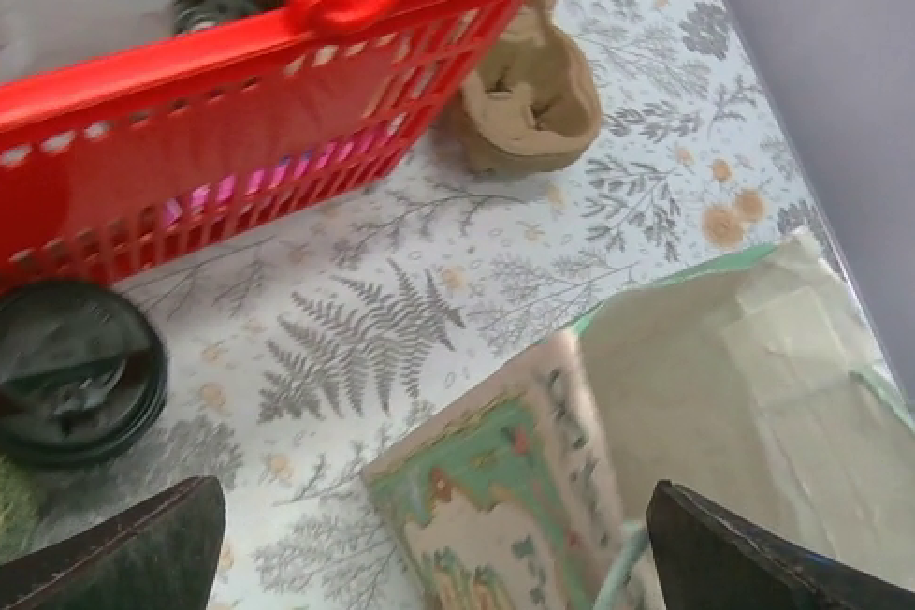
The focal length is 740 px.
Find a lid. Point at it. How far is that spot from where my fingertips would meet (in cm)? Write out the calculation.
Where the fingertips would meet: at (437, 499), depth ≈ 14.9 cm
Lid: at (60, 365), depth ≈ 33.1 cm
Ahead = object depth - fingertip depth = 33.1 - 14.9 = 18.2 cm
Right of the fingertips ≈ -17.2 cm
Down from the fingertips ≈ -3.8 cm
Distance = √(ahead² + right² + down²) = √(18.2² + (-17.2)² + (-3.8)²) = 25.3 cm
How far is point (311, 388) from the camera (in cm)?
47.0
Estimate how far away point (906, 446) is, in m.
0.276
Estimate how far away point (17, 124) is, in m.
0.220
